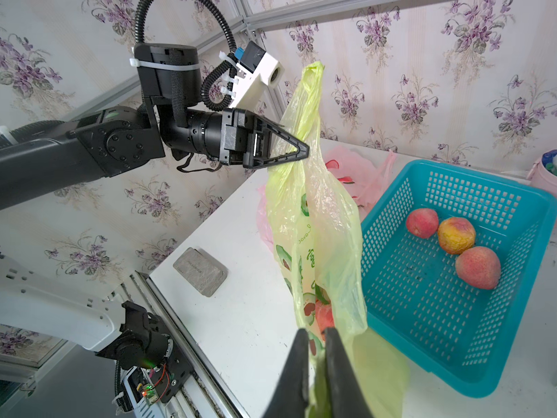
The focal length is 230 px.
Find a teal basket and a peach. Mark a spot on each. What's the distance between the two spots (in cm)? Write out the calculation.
Teal basket: pixel (450, 324), depth ≈ 41.2 cm
Peach: pixel (476, 264), depth ≈ 40.9 cm
Gap across the image ≈ 10.7 cm
Depth gap = 41.2 - 40.9 = 0.3 cm
Straight-line distance = √(gap across the image² + depth gap²) = √(10.7² + 0.3²) = 10.7 cm
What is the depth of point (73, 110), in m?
0.529
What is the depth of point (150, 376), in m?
0.483
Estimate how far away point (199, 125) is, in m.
0.306
